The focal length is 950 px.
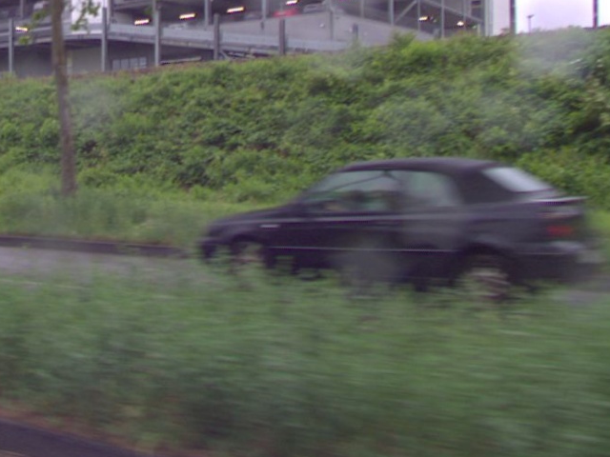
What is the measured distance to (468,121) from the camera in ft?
98.0

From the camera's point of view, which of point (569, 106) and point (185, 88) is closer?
point (569, 106)

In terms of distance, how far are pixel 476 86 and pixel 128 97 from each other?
1528 centimetres

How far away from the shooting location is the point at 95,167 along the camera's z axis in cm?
3568

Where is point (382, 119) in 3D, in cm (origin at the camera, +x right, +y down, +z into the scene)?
(231, -335, 3124)

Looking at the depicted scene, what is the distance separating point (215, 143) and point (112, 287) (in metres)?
20.0

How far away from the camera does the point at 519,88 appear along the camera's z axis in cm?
3120

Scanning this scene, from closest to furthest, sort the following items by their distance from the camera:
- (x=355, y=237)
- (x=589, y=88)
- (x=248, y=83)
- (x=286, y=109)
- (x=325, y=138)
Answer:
(x=355, y=237), (x=589, y=88), (x=325, y=138), (x=286, y=109), (x=248, y=83)

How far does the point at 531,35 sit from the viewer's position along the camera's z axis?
33.6 meters

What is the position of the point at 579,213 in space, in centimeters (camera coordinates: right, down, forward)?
(226, -15, 907)

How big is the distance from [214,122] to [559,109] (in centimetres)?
1125

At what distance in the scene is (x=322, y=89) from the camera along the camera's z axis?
33893mm

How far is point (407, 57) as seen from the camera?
34197mm

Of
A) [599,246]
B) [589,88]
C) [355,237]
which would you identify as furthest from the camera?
[589,88]

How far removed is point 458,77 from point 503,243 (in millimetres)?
24176

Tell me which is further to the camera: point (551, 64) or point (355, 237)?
point (551, 64)

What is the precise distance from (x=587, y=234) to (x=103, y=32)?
66.8 meters

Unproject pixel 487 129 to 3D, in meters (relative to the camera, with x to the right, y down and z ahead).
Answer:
(4.98, -2.78, 29.19)

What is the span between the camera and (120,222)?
14.4 meters

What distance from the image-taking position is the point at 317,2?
71.2 meters

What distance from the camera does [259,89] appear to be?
1417 inches

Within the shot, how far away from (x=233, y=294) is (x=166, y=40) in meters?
58.3

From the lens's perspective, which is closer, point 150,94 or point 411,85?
point 411,85
